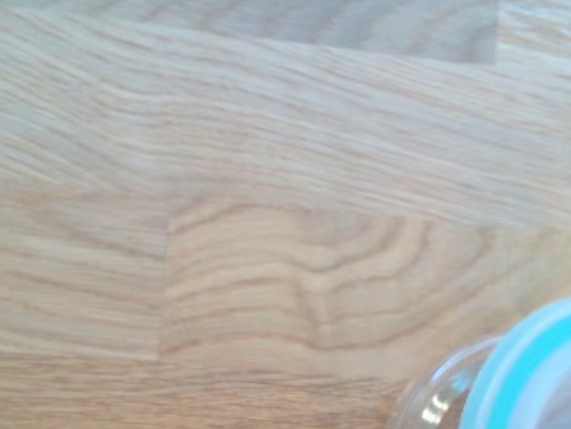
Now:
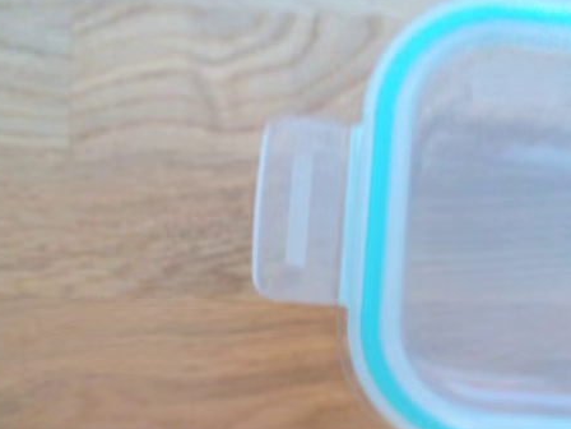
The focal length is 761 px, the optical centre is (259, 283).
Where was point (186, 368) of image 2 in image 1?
out of view
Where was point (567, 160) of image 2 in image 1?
out of view
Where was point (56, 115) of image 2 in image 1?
[145, 326]
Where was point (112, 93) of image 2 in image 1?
[207, 303]
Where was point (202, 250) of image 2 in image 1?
out of view
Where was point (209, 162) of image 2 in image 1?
[307, 381]
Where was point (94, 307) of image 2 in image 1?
out of view
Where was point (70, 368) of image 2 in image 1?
out of view
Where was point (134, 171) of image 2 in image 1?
[226, 389]
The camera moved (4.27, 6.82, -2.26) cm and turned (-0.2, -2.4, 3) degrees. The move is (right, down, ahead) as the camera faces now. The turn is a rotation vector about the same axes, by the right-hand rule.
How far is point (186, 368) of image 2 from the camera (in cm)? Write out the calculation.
In image 1: out of view, so can't triangulate
Depth by eye ≈ 25.0 cm
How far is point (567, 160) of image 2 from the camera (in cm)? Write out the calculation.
In image 1: out of view, so can't triangulate
Depth by eye ≈ 26.5 cm
